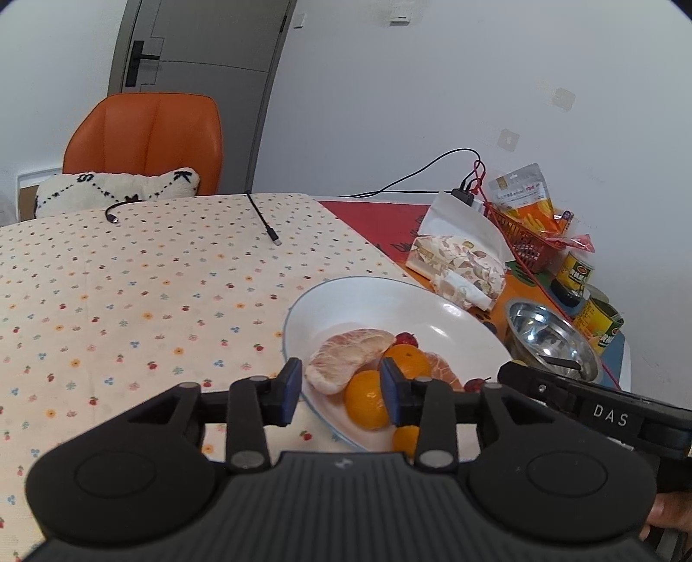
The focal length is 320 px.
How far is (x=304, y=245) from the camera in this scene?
42.2 centimetres

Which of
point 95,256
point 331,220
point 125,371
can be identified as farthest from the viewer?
point 331,220

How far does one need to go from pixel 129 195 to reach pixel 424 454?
2.702 ft

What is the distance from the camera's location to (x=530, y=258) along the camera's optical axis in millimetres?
611

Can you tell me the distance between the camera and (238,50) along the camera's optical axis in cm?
124.5

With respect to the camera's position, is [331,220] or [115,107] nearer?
[331,220]

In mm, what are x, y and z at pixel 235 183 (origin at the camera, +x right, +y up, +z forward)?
(-629, 617, 1731)

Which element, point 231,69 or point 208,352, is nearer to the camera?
point 208,352

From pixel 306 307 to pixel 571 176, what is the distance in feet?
2.38

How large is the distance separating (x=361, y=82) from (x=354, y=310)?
1088 millimetres

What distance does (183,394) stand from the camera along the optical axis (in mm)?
86

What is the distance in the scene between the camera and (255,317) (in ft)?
0.93

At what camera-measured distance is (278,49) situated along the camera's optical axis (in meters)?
1.35

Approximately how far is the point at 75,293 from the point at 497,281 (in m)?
0.48

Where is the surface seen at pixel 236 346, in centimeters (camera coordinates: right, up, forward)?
(-8.7, -4.6, 24.9)

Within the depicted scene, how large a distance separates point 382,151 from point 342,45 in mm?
553

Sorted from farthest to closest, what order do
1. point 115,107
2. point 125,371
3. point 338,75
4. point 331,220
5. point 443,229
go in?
point 338,75
point 115,107
point 331,220
point 443,229
point 125,371

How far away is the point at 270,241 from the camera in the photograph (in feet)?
1.35

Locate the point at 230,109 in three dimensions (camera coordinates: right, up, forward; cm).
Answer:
(-59.6, 95.1, 143.6)

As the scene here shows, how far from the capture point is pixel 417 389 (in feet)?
0.34

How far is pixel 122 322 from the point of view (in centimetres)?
22.6

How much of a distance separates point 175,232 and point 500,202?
695 mm

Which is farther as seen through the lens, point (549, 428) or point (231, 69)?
point (231, 69)
